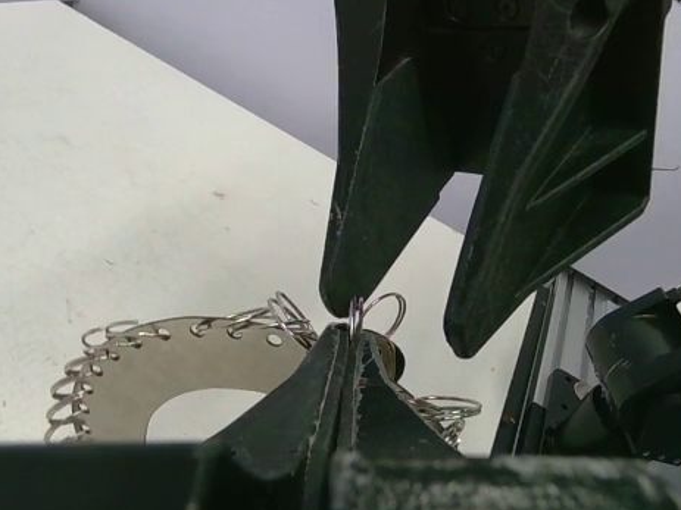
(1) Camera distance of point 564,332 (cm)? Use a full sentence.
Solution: By my estimate, point 564,332 is 58.5 centimeters from the camera.
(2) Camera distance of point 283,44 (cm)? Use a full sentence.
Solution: By my estimate, point 283,44 is 71.8 centimeters from the camera.
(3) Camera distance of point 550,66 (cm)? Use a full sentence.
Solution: By my estimate, point 550,66 is 12.8 centimeters from the camera.
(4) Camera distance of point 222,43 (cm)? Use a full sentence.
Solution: By my estimate, point 222,43 is 75.0 centimeters from the camera.
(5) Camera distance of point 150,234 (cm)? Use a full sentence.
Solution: By my estimate, point 150,234 is 47.5 centimeters from the camera.
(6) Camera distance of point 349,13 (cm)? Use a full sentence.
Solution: By my estimate, point 349,13 is 16.0 centimeters from the camera.
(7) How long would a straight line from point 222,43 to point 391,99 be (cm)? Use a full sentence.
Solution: The segment joining point 222,43 and point 391,99 has a length of 65.1 centimeters.
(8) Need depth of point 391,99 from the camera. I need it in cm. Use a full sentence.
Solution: The distance between the lens and point 391,99 is 16.1 centimeters.
